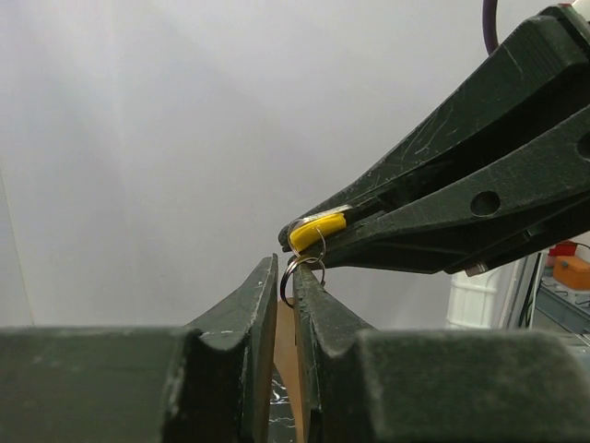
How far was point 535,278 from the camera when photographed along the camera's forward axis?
69.8 cm

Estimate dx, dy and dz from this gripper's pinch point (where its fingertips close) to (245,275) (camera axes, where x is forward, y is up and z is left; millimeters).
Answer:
(582, -85, 84)

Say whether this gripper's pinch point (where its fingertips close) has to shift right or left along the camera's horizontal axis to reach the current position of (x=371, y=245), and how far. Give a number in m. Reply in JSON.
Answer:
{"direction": "right", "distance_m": 0.037}

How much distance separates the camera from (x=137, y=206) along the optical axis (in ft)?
2.251

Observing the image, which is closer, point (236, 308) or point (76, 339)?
point (76, 339)

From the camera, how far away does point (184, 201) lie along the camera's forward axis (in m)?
0.680

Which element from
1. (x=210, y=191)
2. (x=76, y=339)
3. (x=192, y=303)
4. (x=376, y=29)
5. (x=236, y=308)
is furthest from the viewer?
(x=192, y=303)

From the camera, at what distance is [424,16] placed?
0.563m

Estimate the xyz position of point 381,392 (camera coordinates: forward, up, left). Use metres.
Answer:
(0.032, -0.015, -0.008)

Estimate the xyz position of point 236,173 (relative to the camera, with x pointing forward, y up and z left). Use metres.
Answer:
(0.658, 0.092, 0.094)

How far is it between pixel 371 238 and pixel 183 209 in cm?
59.1

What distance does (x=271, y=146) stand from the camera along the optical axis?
639mm

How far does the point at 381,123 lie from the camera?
62.1 cm

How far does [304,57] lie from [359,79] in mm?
98

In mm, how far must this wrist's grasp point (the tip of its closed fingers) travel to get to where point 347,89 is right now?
525

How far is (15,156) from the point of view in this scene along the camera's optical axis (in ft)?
2.182

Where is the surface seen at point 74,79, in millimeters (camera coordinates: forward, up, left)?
(612, 247, 367)

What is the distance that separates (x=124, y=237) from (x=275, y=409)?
0.427 metres

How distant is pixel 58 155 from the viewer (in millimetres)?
659

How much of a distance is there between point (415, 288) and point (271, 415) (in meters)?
0.379

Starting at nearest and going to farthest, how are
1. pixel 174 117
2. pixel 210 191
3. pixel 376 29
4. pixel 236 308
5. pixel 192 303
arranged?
pixel 236 308 → pixel 376 29 → pixel 174 117 → pixel 210 191 → pixel 192 303

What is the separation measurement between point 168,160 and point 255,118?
17.7 centimetres

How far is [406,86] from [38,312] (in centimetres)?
87.3

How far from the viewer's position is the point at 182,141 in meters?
0.641

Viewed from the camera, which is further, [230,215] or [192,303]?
[192,303]

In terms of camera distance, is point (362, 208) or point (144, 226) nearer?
point (362, 208)

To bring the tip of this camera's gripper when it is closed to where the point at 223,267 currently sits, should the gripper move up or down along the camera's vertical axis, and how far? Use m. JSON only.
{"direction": "down", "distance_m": 0.067}
